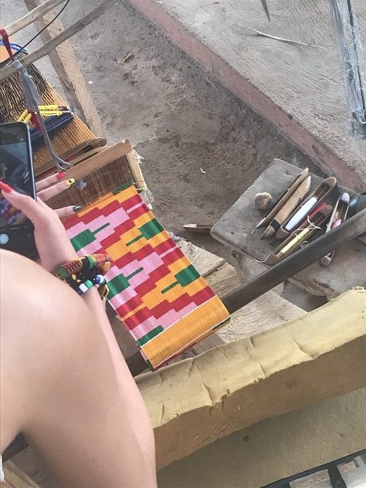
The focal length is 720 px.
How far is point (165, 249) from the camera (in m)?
1.313
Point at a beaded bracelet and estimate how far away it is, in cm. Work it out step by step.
Pixel: (85, 273)
Opposite edges: (52, 273), (107, 270)
Apparent size = sqrt((107 - 52)^2 + (273 - 270)^2) = 55 px
Actual size ≈ 7.8 cm
Distance from the camera = focal length * actual size / apparent size = 720 * 7.8 / 55 = 102.1 cm
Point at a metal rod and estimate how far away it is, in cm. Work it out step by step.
Pixel: (296, 262)
Opposite edges: (226, 307), (365, 218)
Apparent size = sqrt((365 - 226)^2 + (307 - 218)^2) = 165 px
Actual size ≈ 27.2 cm
Distance from the camera = focal length * actual size / apparent size = 720 * 27.2 / 165 = 118.7 cm
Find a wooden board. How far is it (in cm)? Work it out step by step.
Pixel: (253, 310)
Opposite edges: (207, 281), (281, 323)
Apparent size = sqrt((281 - 207)^2 + (323 - 281)^2) = 85 px
Actual size ≈ 19.2 cm
Distance from the camera = focal length * actual size / apparent size = 720 * 19.2 / 85 = 162.6 cm
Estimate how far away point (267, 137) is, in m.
2.018
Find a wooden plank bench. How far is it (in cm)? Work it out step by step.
Pixel: (260, 249)
Opposite edges: (236, 201), (363, 284)
Apparent size = sqrt((363 - 236)^2 + (284 - 201)^2) = 152 px
Actual size ≈ 30.2 cm
Distance from the camera = focal length * actual size / apparent size = 720 * 30.2 / 152 = 143.1 cm
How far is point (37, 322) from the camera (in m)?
0.835
